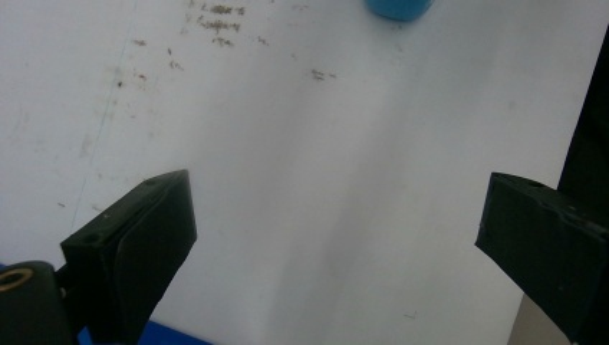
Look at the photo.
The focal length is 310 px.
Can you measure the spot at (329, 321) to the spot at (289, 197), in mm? Taking depth into account, the spot at (329, 321) and the spot at (289, 197) are 84 mm apart.
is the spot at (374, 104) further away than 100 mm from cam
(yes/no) Yes.
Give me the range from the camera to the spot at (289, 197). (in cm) From the viewpoint of this photo, the spot at (289, 197) is 20.4 cm away.
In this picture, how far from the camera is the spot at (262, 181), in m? From the lens, the spot at (262, 181) is about 0.206 m away.
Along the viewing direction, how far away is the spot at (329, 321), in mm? Along the camera's viewing axis, the spot at (329, 321) is 201 mm out.
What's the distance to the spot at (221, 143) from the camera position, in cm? From the lens, the spot at (221, 143) is about 20.9 cm away.
